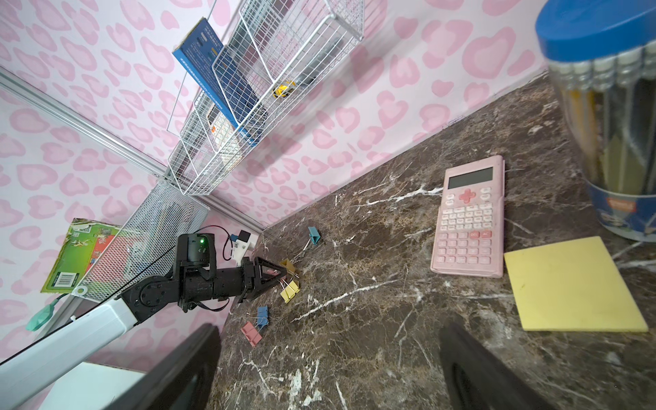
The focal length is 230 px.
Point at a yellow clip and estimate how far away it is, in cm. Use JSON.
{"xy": [290, 291], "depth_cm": 55.5}
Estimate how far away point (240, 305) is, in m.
0.76
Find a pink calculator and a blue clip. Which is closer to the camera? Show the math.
Pink calculator: at (468, 248), depth: about 29.0 cm
Blue clip: at (315, 236), depth: about 60.0 cm
Compare the depths: 29.0 < 60.0
Closer: pink calculator
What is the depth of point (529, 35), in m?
0.35
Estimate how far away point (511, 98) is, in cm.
36.9
